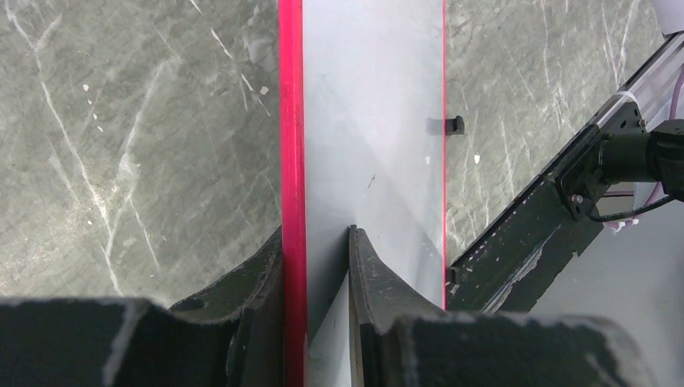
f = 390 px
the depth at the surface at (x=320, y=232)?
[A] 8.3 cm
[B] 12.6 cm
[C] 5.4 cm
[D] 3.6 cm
[B]
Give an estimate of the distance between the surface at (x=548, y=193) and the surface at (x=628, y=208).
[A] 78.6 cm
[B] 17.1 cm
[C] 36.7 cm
[B]
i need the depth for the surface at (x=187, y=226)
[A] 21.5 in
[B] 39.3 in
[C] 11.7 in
[C]
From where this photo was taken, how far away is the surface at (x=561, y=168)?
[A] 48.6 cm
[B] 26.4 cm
[A]
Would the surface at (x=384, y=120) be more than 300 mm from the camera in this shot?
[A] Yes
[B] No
[B]
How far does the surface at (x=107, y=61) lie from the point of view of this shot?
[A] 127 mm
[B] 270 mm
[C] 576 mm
[B]
